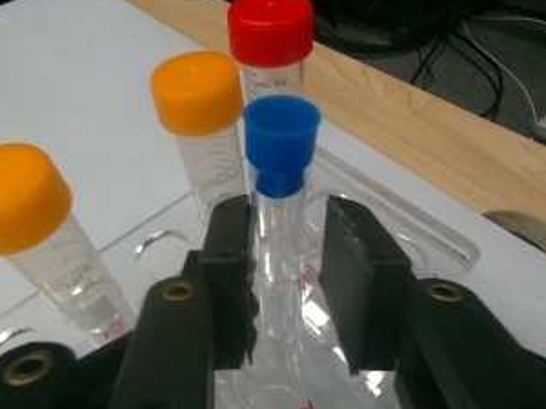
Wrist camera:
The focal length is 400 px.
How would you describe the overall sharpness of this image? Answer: Slightly soft and grainy
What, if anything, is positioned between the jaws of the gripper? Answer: A clear tube with a blue cap is between the gripper's jaws.
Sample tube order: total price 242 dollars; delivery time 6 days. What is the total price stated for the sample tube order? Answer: 242 dollars
What is the distance between the camera and the blue-capped tube at pixel [281, 135]? Use millimetres. No need to be exact. Reply in plain English. Answer: The blue-capped tube at pixel [281, 135] sits about 67 mm away.
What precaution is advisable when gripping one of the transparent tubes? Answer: Grip gently and keep it upright
